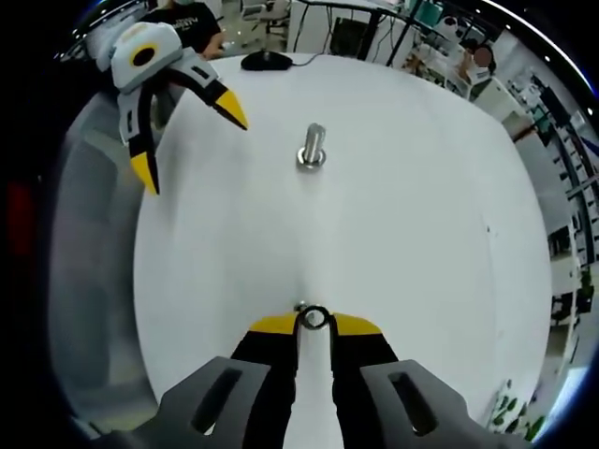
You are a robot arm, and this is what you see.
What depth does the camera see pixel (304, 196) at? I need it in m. 0.234 meters, roughly.
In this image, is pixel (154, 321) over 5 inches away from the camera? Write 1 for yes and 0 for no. 1
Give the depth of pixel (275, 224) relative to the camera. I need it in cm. I'd say 22.0 centimeters.
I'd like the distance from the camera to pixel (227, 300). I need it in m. The depth is 0.190 meters.
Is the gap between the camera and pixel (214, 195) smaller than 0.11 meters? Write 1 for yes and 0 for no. 0
